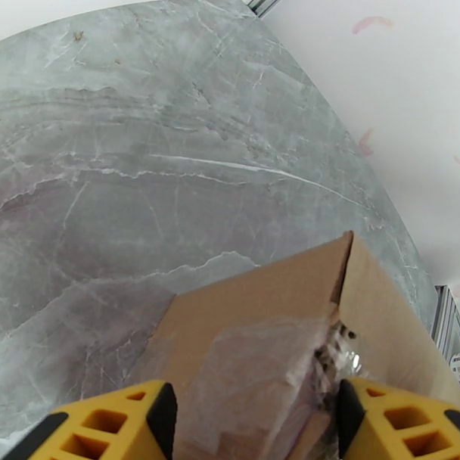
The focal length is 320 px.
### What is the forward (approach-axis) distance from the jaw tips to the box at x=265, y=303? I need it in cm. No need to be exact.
5

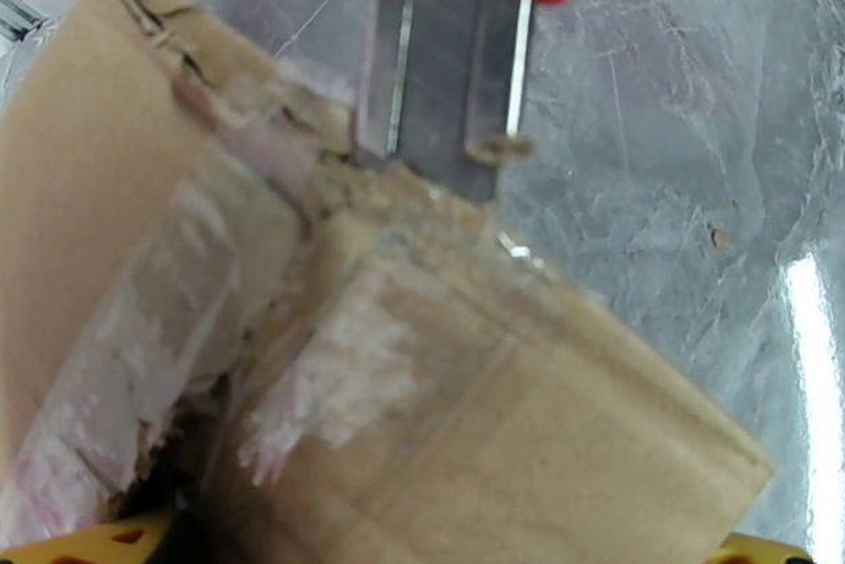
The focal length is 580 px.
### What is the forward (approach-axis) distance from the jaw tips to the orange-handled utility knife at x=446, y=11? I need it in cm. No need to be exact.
1

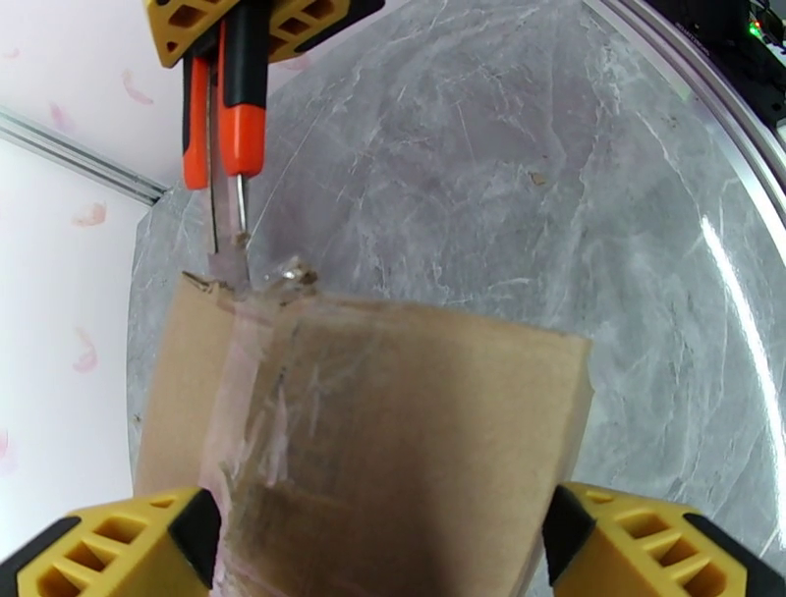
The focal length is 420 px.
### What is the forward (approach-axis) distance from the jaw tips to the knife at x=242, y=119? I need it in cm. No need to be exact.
5

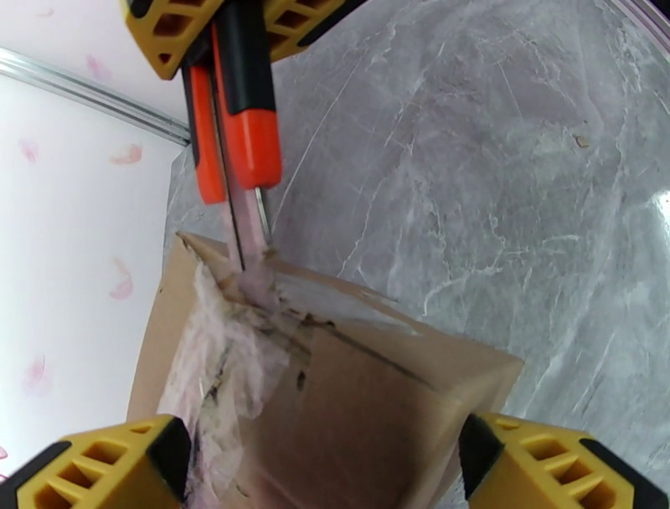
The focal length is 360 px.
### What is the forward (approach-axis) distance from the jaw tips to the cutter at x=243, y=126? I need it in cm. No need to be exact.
3

